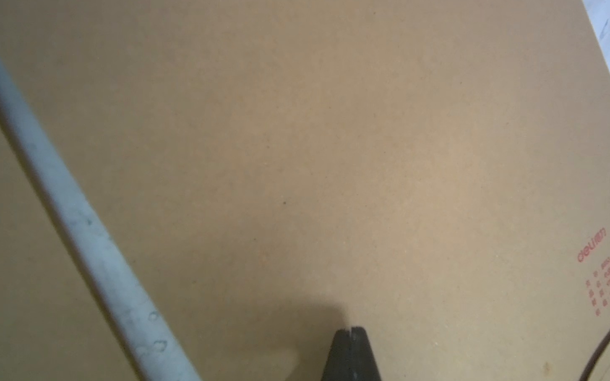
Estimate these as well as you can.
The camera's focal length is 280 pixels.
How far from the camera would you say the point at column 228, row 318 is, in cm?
9.0
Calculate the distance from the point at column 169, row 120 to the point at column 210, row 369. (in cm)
7.0
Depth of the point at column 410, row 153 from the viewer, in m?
0.109
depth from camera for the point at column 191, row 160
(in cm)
9.0
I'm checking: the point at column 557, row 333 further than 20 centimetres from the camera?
no
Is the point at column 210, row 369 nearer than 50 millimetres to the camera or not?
no
